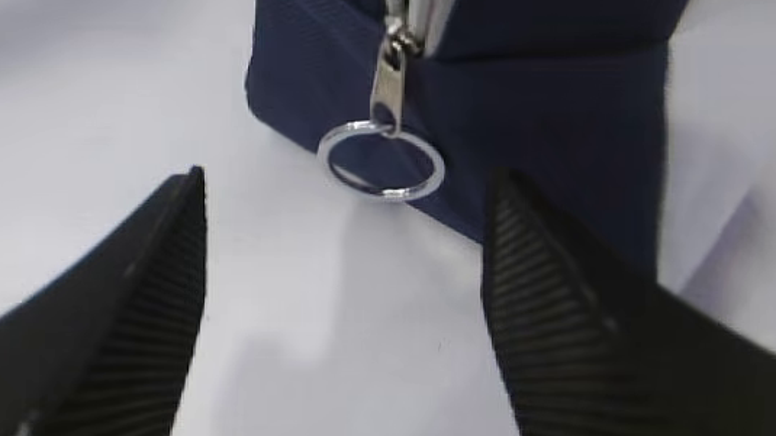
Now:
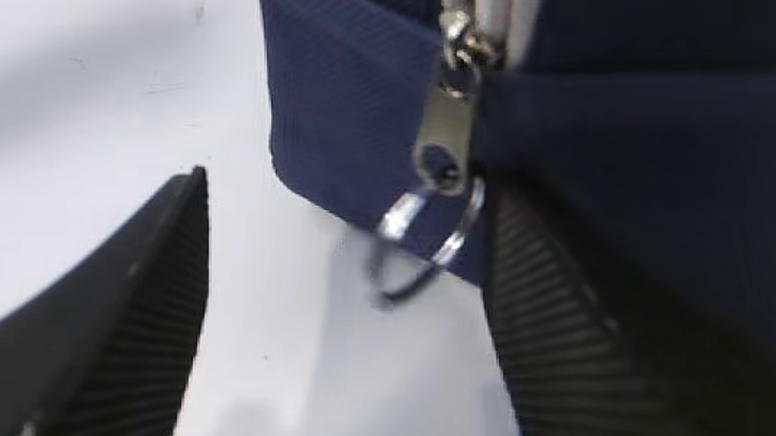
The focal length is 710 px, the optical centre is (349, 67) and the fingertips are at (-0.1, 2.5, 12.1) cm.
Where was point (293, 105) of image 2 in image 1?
[272, 59]
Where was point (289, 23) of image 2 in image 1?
[277, 1]
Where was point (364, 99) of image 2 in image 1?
[326, 64]
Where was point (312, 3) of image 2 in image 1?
out of view
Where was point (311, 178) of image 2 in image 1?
[277, 113]
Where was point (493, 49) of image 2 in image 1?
[416, 45]
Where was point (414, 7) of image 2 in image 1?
[368, 7]
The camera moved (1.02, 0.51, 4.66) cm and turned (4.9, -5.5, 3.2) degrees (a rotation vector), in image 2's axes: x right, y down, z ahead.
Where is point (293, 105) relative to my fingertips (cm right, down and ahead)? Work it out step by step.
Match in image 1: (272, 59)
Lens distortion: small
Corrected for the turn = (272, 59) rotated by (-4.9, 5.5, -3.2) degrees = (342, 122)
Disparity in x = 342 - 293 = 49 px
Pixels from centre = 342 - 349 = -7 px
Depth = (focal length × move right - pixels from centre × move ahead) / disparity = (710 × 1.02 - (-7) × 4.66) / 49 = (724.2 - (-32.62)) / 49 = 756.82 / 49 = 15.4 cm
Right of the camera = (x - centre x) × depth / focal length = (293 - 349) × 15.4 / 710 = -1.2 cm
Down from the camera = (y - centre y) × depth / focal length = (105 - 67) × 15.4 / 710 = 0.8 cm
From the fingertips = (right, down, depth) - fingertips = (-1.2, 0.8, 15.4) - (-0.1, 2.5, 12.1) = (-1.1, -1.7, 3.3) cm
Is that point where the fingertips would close? no
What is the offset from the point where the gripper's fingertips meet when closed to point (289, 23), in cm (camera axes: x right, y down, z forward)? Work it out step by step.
Match in image 1: (277, 1)
Lens distortion: small
Corrected for the turn = (277, 1) rotated by (-4.9, 5.5, -3.2) degrees = (344, 64)
Disparity in x = 344 - 289 = 55 px
Pixels from centre = 344 - 349 = -5 px
Depth = (focal length × move right - pixels from centre × move ahead) / disparity = (710 × 1.02 - (-5) × 4.66) / 55 = (724.2 - (-23.3)) / 55 = 747.5 / 55 = 13.6 cm
Right of the camera = (x - centre x) × depth / focal length = (289 - 349) × 13.6 / 710 = -1.1 cm
Down from the camera = (y - centre y) × depth / focal length = (23 - 67) × 13.6 / 710 = -0.8 cm
From the fingertips = (right, down, depth) - fingertips = (-1.1, -0.8, 13.6) - (-0.1, 2.5, 12.1) = (-1.0, -3.3, 1.5) cm
Is that point where the fingertips would close? no
